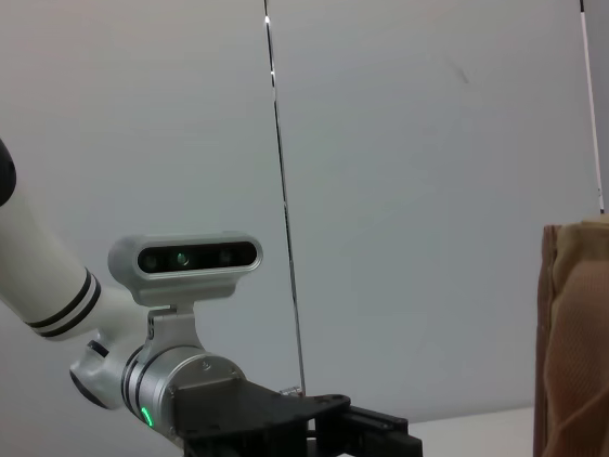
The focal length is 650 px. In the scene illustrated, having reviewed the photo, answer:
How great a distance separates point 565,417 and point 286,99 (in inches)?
26.46

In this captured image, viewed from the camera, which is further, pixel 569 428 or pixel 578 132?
pixel 578 132

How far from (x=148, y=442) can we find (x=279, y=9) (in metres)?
0.553

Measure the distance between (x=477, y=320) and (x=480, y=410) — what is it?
120 mm

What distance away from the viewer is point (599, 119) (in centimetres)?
85.3

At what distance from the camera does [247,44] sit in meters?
0.804

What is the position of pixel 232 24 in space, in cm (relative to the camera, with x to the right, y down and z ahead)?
(-8.7, -24.7, 80.1)

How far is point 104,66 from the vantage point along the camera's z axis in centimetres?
78.5

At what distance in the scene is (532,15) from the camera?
850 millimetres

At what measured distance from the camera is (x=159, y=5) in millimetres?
790

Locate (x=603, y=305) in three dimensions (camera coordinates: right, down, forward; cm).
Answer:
(7.6, 2.0, 17.0)

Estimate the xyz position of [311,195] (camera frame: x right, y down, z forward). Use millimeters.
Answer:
(9, -41, 820)

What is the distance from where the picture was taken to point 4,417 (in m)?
0.781

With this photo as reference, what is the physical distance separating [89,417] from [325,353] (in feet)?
0.978

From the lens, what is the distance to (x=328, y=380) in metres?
0.833

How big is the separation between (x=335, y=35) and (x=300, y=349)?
0.393 meters

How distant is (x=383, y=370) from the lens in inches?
33.14

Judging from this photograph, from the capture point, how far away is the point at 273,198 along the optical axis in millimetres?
814

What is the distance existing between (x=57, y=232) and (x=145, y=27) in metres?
0.265

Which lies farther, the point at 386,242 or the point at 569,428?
the point at 386,242

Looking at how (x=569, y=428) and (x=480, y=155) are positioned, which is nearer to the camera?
(x=569, y=428)
